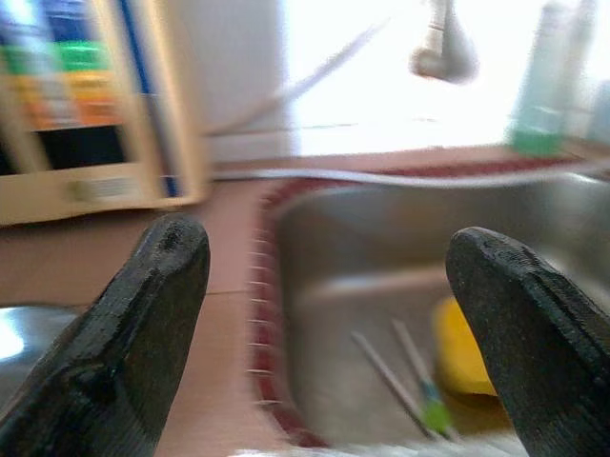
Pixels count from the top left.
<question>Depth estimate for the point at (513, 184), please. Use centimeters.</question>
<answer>44.8</answer>
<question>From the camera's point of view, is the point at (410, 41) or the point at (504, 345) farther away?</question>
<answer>point at (410, 41)</answer>
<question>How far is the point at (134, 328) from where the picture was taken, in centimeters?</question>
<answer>6.1</answer>
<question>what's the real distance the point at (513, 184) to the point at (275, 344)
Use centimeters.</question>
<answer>35.4</answer>
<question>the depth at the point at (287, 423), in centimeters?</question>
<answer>19.2</answer>
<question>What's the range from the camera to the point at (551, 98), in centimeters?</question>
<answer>44.9</answer>
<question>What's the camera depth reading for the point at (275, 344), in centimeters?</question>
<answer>24.3</answer>
